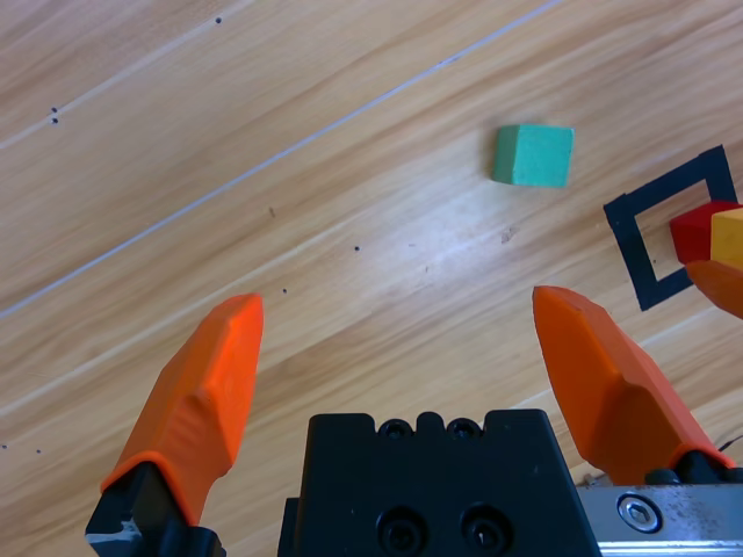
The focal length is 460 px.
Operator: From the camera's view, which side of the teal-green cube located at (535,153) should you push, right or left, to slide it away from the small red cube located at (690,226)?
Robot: right
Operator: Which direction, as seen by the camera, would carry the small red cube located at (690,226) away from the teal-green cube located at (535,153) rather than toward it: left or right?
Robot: right
